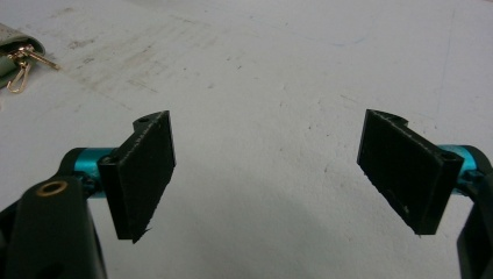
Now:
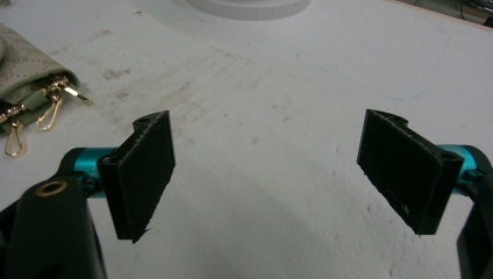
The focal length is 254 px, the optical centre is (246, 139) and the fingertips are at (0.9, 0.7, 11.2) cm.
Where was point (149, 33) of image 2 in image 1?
[110, 8]
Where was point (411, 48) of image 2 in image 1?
[355, 5]
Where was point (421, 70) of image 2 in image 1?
[363, 21]
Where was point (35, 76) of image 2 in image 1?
[0, 42]
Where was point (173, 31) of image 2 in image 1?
[134, 5]
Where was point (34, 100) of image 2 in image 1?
[2, 66]
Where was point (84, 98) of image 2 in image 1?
[52, 63]
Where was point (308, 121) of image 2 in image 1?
[260, 67]
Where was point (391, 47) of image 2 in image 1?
[337, 5]
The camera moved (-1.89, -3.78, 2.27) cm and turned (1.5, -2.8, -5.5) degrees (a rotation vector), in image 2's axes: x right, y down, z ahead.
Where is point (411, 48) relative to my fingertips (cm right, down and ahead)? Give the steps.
Match in image 1: (355, 5)
Lens distortion: small
With the camera's turn undone = (355, 5) rotated by (-1.5, 2.8, 5.5) degrees = (381, 22)
Disparity in x = 381 - 411 = -30 px
Pixels from centre = 381 - 246 = 135 px
Depth = (focal length · move right - pixels from centre · move ahead) / disparity = (254 · (-1.89) - 135 · 2.27) / (-30) = (-480.06 - 306.45) / (-30) = -786.51 / (-30) = 26.2 cm
Right of the camera ≈ 17.2 cm
Down from the camera ≈ -9.5 cm
From the fingertips = (right, down, depth) - fingertips = (17.2, -9.5, 26.2) - (0.9, 0.7, 11.2) = (16.3, -10.2, 15.0) cm
Between the fingers? no
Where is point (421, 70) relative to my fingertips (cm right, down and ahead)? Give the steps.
Match in image 1: (363, 21)
Lens distortion: small
With the camera's turn undone = (363, 21) rotated by (-1.5, 2.8, 5.5) degrees = (388, 39)
Disparity in x = 388 - 421 = -33 px
Pixels from centre = 388 - 246 = 142 px
Depth = (focal length · move right - pixels from centre · move ahead) / disparity = (254 · (-1.89) - 142 · 2.27) / (-33) = (-480.06 - 322.34) / (-33) = -802.4 / (-33) = 24.3 cm
Right of the camera ≈ 17.0 cm
Down from the camera ≈ -6.7 cm
From the fingertips = (right, down, depth) - fingertips = (17.0, -6.7, 24.3) - (0.9, 0.7, 11.2) = (16.1, -7.4, 13.1) cm
Between the fingers? no
